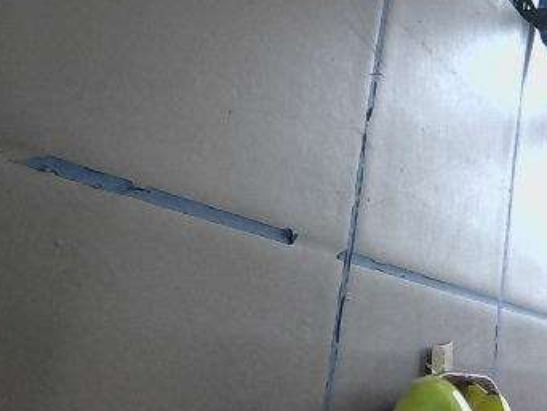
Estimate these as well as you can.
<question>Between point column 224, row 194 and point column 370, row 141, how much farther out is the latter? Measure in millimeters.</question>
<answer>Depth difference is 166 mm.</answer>
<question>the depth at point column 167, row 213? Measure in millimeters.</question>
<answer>Maybe 489 mm.</answer>
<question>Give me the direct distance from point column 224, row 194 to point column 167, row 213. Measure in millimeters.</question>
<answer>Estimated: 58 mm.</answer>
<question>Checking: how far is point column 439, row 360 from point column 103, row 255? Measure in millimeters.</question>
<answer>Roughly 493 mm.</answer>
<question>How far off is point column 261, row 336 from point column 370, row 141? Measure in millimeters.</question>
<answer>Roughly 225 mm in a straight line.</answer>
